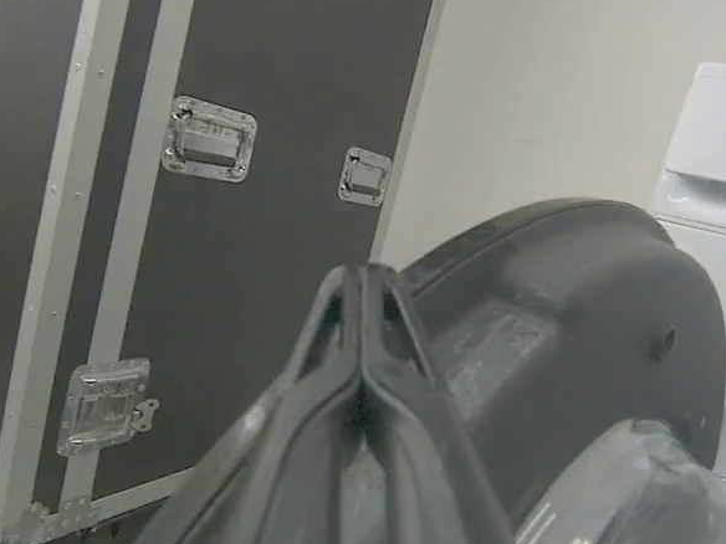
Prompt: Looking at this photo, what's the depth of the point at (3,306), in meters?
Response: 0.765 meters from the camera.

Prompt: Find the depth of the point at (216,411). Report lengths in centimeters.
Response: Looks like 104.5 centimeters.

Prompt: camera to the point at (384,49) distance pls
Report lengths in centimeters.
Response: 109.1 centimeters or so.

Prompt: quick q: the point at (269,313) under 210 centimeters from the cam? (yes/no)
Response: yes

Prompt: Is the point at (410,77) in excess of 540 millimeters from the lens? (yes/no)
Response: yes

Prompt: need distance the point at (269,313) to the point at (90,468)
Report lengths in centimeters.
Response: Straight line: 36.3 centimeters.

